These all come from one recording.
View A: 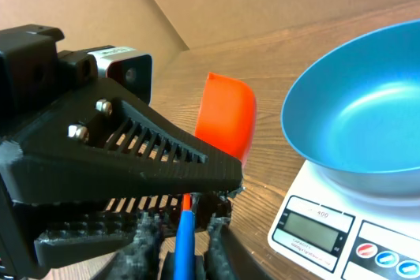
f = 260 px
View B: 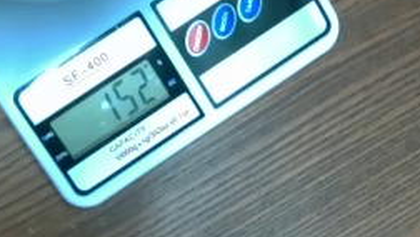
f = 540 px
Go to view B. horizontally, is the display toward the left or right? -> Left.
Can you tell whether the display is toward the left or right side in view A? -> Right.
